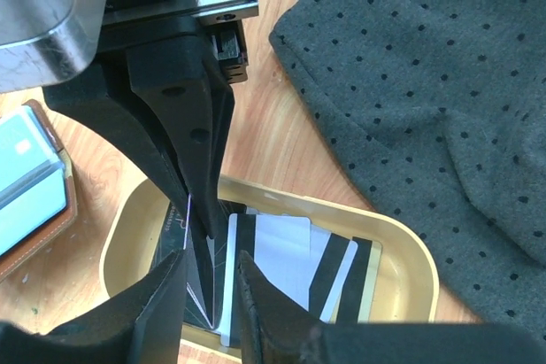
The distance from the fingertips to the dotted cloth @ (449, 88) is 0.215 m.
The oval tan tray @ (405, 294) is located 0.155 m from the end effector's fingertips.
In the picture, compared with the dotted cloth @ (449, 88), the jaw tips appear lower.
